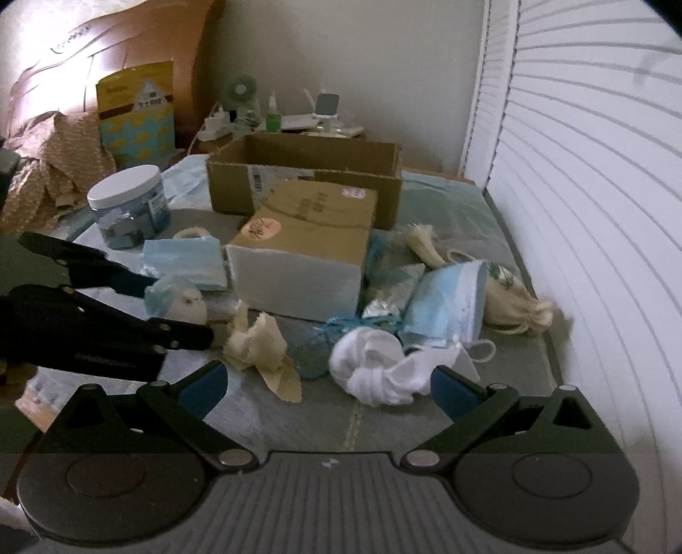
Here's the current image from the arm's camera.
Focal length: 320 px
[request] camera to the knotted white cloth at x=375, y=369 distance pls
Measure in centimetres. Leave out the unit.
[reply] 17.5
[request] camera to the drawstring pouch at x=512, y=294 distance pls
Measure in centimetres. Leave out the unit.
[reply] 22.9
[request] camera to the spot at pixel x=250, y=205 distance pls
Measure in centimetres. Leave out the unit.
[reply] 34.7
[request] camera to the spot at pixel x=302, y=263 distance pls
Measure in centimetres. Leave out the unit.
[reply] 20.6
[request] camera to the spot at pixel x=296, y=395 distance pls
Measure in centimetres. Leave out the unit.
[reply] 18.8
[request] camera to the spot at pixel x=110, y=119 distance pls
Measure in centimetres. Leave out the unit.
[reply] 62.6
